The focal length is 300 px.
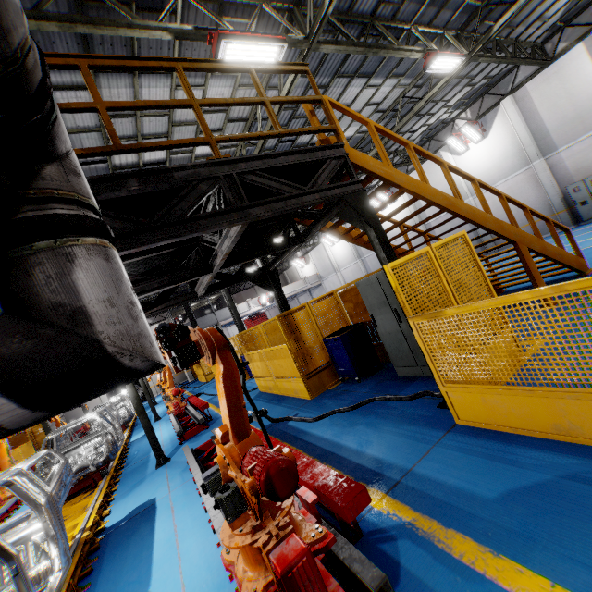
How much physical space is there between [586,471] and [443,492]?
1.16 metres

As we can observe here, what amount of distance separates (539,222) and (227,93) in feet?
60.0

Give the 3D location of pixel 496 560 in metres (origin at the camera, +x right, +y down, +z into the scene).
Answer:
(1.43, 1.88, 2.11)

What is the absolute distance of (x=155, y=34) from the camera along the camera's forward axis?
559cm

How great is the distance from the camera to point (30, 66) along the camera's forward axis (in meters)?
1.02

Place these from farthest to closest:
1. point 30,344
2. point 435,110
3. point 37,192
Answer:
point 435,110 → point 37,192 → point 30,344

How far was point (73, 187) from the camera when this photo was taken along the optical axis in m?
1.36

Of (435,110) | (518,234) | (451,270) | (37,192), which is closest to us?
(37,192)

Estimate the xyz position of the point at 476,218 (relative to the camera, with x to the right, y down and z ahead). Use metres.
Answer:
(3.61, -1.54, 5.91)

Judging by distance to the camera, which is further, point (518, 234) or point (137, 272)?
point (518, 234)

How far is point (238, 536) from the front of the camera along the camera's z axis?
2342mm

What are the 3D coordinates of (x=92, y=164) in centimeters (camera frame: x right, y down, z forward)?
(-651, -422, 948)

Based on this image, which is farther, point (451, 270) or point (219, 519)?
point (451, 270)

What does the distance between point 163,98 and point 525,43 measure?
16.5 meters

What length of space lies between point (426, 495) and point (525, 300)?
211 centimetres

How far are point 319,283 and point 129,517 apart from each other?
32.9 m

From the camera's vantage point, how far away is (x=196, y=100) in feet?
11.6

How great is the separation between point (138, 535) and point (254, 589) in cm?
372

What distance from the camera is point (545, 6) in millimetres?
12031

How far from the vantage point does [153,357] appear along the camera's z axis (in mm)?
1371

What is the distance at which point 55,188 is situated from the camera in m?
1.29

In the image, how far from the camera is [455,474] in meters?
3.02
